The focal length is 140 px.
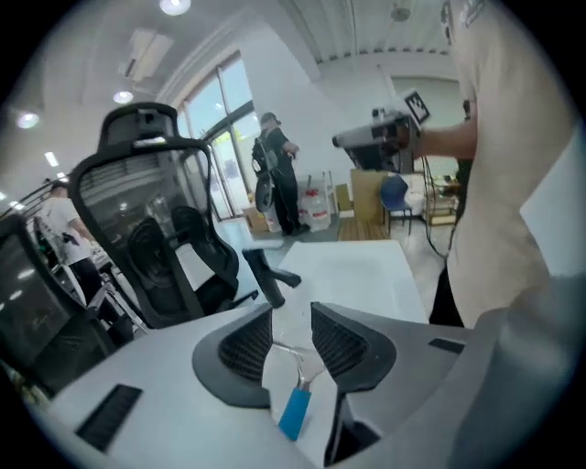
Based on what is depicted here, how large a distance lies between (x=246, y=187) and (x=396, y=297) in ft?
11.855

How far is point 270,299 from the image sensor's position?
1.115 ft

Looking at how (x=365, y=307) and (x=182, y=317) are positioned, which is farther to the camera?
(x=182, y=317)

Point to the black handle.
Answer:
(266, 274)

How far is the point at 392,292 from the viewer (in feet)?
0.998

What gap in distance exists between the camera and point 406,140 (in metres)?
0.172

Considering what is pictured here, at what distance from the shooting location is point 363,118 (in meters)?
1.621

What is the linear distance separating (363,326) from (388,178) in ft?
7.897

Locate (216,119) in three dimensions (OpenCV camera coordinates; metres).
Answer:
(-1.916, -2.965, 2.613)

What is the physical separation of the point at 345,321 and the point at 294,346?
281 millimetres

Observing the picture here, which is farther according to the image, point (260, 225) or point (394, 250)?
point (260, 225)

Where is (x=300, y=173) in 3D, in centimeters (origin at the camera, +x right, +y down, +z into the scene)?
(15.3, -115.9, 240.5)

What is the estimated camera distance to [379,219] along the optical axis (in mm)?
2152

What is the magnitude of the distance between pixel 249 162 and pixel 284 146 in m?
1.974

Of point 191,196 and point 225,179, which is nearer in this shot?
point 191,196

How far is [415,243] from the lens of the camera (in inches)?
63.49

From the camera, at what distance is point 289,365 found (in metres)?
0.229

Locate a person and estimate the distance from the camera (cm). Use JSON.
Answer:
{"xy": [274, 174], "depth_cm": 153.6}

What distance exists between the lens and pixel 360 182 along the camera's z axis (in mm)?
2032
